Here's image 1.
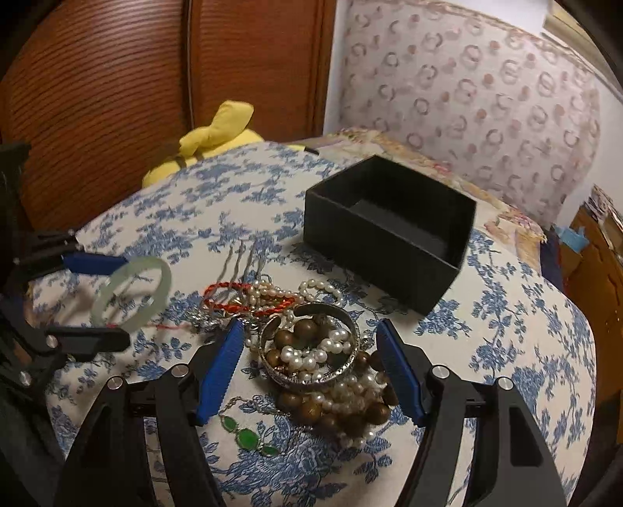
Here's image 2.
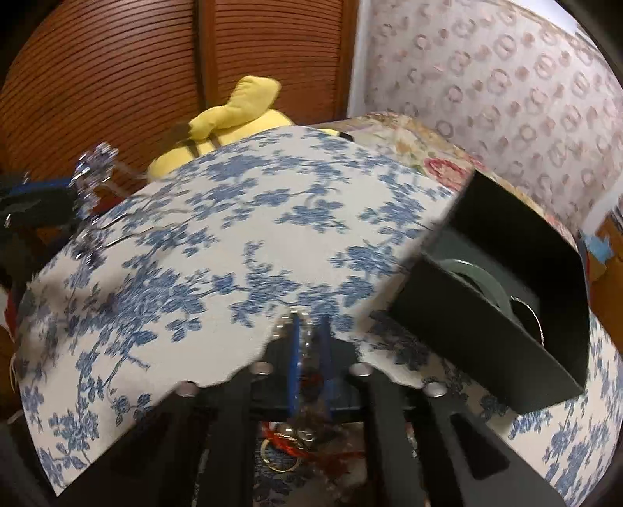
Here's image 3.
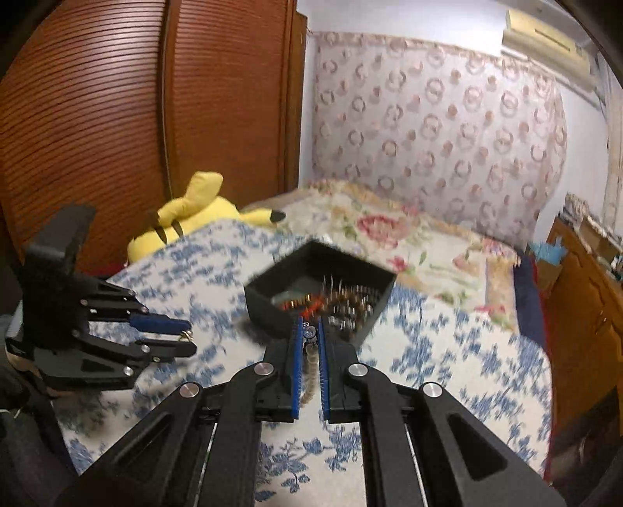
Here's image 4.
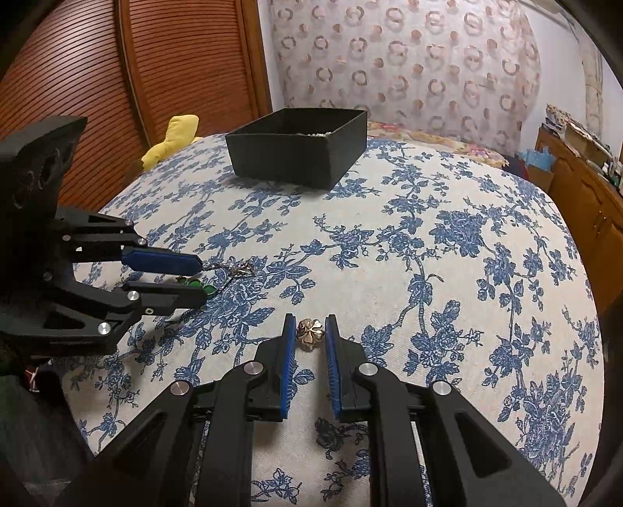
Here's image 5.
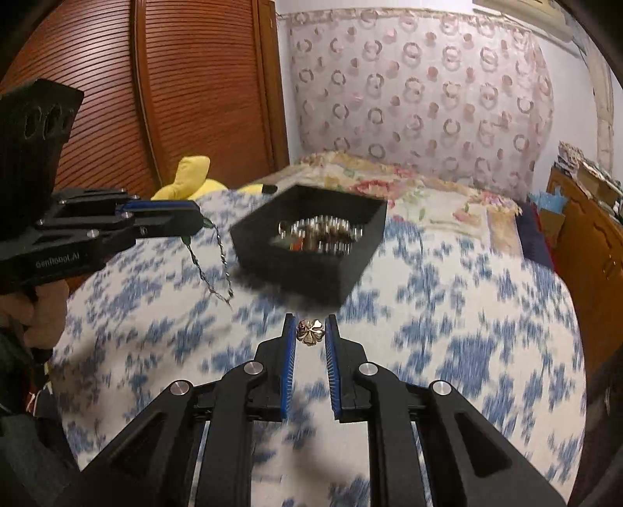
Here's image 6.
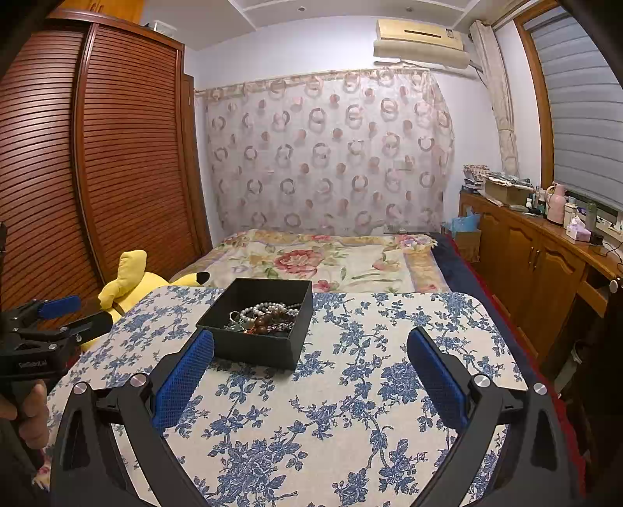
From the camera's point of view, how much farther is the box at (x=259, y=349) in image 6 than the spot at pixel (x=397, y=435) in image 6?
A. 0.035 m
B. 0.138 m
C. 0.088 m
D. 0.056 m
C
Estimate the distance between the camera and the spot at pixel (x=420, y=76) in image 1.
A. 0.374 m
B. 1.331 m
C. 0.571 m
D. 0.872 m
B
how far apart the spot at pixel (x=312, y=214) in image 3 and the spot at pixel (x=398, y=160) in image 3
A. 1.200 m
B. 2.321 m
A
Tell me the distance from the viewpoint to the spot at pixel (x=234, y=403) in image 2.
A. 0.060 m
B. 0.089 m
A
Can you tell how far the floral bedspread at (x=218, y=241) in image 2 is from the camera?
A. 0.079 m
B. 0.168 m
B
